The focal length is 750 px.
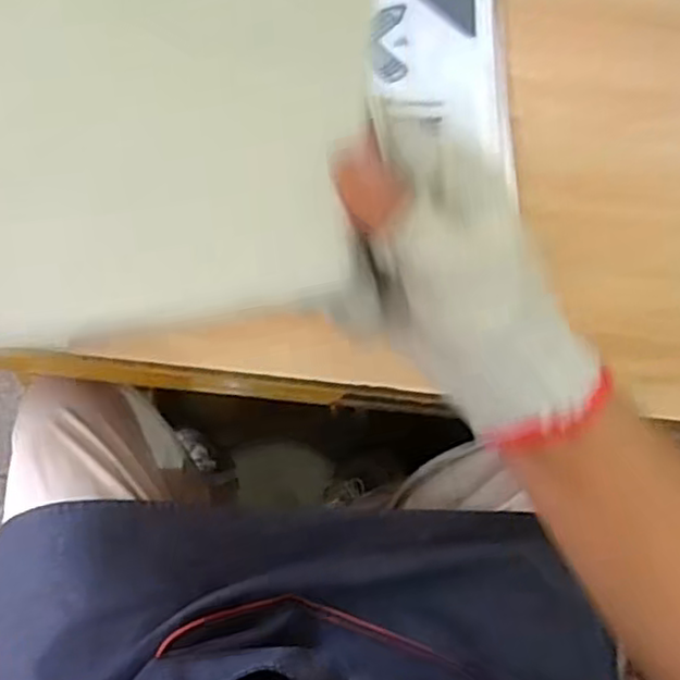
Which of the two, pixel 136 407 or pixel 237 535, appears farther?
pixel 136 407

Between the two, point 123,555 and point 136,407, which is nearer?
point 123,555

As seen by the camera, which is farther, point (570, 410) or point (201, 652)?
point (201, 652)

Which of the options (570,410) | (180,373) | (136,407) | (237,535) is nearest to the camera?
(570,410)

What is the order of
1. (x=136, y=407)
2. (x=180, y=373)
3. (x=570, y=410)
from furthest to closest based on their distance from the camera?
(x=136, y=407), (x=180, y=373), (x=570, y=410)

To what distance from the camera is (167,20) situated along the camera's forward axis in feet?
2.266

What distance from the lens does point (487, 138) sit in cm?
61.8

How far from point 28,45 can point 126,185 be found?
0.141 metres

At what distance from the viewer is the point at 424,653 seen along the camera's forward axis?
0.544m

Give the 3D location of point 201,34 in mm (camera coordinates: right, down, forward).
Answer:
(-130, -268, 700)

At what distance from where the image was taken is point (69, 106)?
676 millimetres

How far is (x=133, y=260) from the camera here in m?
0.717

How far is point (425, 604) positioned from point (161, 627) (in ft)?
0.723

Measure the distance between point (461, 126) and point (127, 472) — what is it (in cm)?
37.1

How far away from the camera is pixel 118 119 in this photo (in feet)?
2.271

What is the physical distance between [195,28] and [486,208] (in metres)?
0.497

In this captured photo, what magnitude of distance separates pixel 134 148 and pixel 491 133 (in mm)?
315

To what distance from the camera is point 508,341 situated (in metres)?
0.292

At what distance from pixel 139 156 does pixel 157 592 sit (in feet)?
1.321

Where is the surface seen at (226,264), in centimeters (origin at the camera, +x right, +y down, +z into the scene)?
(-11.7, -7.1, 74.9)

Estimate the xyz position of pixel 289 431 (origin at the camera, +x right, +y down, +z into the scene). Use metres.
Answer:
(-0.092, 0.159, 1.269)

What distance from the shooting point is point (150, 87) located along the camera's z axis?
695 mm

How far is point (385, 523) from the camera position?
25.02 inches
